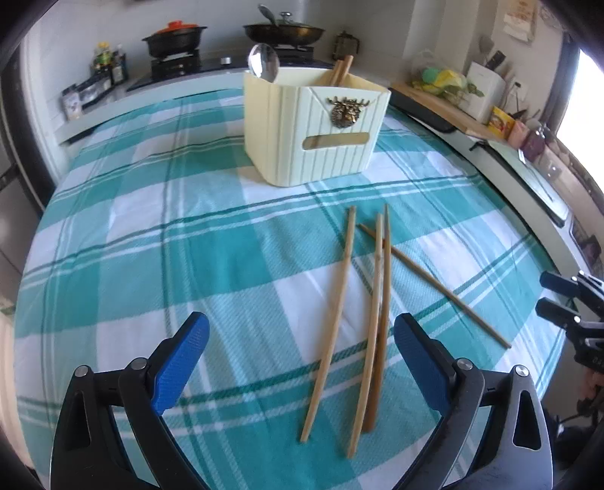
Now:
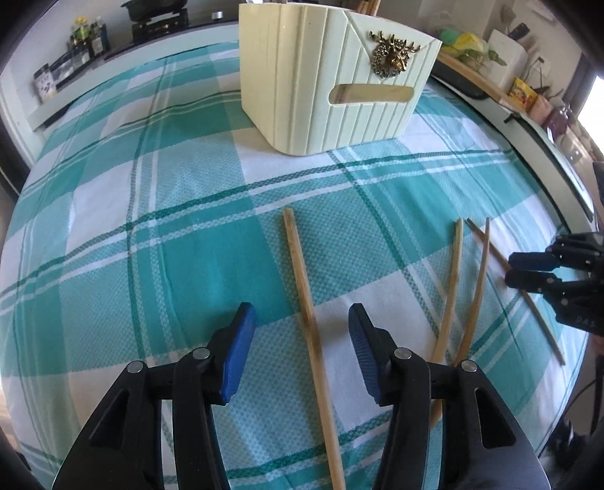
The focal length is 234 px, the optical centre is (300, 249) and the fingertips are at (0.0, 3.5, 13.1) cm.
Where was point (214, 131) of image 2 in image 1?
[224, 167]
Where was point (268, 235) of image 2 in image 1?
[259, 236]
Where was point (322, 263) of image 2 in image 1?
[293, 252]
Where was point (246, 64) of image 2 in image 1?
[248, 119]
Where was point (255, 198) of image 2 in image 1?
[251, 213]
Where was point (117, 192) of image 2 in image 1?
[153, 203]
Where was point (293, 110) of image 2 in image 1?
[278, 156]
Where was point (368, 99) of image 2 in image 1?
[332, 145]
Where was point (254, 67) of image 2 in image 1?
[253, 123]
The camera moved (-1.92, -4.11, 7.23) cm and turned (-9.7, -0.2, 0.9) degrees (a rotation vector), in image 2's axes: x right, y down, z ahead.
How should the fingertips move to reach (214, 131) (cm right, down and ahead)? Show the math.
In image 1: (224, 167)
Lens distortion: too large to triangulate
Depth by eye ≈ 19.1 cm
Right of the camera ≈ -8.2 cm
Down from the camera ≈ -11.2 cm
From the fingertips = (right, down, depth) − fingertips = (-8.2, -11.2, 19.1) − (0.0, 3.5, 13.1) = (-8.2, -14.7, 6.0) cm
Between the fingers? no
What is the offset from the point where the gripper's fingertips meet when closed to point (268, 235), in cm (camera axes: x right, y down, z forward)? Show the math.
In image 1: (259, 236)
Lens distortion: small
Corrected for the turn = (259, 236) rotated by (9.7, 0.2, -0.9) degrees = (258, 196)
Parallax in y = 196 − 235 = -39 px
Pixels from centre = 196 − 249 = -53 px
Depth = (focal length × move down − pixels from centre × move ahead) / parallax = (234 × (-4.11) − (-53) × 7.23) / (-39) = (-961.74 − (-383.19)) / (-39) = -578.55 / (-39) = 14.8 cm
Right of the camera = (x − centre x) × depth / focal length = (268 − 300) × 14.8 / 234 = -2.0 cm
Down from the camera = (y − centre y) × depth / focal length = (235 − 249) × 14.8 / 234 = -0.9 cm
From the fingertips = (right, down, depth) − fingertips = (-2.0, -0.9, 14.8) − (0.0, 3.5, 13.1) = (-2.0, -4.4, 1.7) cm
Between the fingers? no
